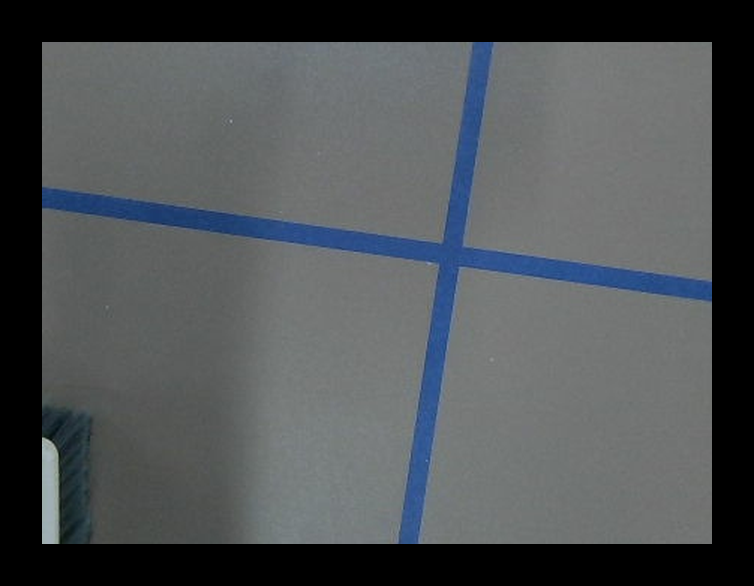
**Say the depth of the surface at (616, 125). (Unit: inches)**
The distance between the camera and the surface at (616, 125) comes out to 13.8 in.

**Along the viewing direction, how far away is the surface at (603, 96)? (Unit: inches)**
The depth at the surface at (603, 96) is 13.7 in.

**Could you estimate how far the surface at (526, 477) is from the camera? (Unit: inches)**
The surface at (526, 477) has a depth from the camera of 14.0 in.

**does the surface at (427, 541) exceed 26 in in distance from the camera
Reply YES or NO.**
NO

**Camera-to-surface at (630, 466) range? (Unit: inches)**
The distance from the camera to the surface at (630, 466) is 14.2 in.

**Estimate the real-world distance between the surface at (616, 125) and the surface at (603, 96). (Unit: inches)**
The Euclidean distance from the surface at (616, 125) to the surface at (603, 96) measures 0.6 in.

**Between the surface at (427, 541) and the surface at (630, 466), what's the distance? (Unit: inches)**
distance from the surface at (427, 541) to the surface at (630, 466) is roughly 4.3 in

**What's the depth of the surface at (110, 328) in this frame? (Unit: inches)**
The surface at (110, 328) lies at roughly 13.1 in from the camera.

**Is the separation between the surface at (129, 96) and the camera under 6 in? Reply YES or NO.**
NO

